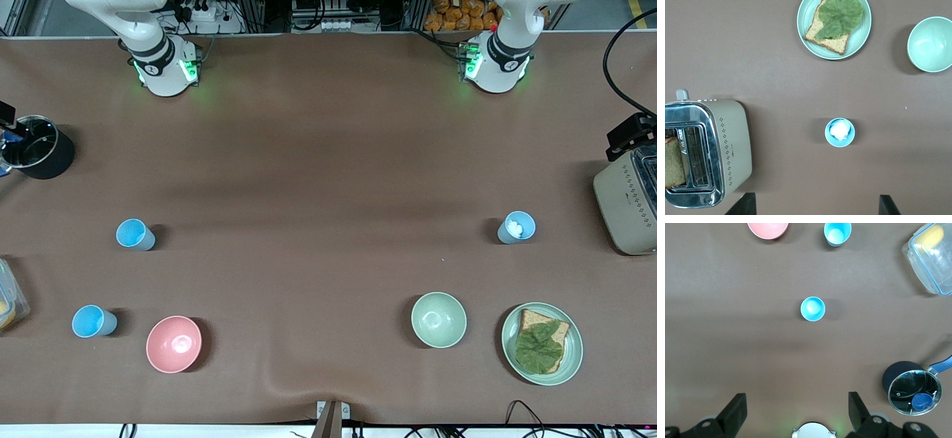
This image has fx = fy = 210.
Would moving the gripper 9 inches in its pointing direction leave it still before the duller grey-blue cup at x=840, y=132? Yes or no? Answer: Yes
left or right for the duller grey-blue cup at x=840, y=132
Reply in plain English. Answer: It's right for the duller grey-blue cup at x=840, y=132.
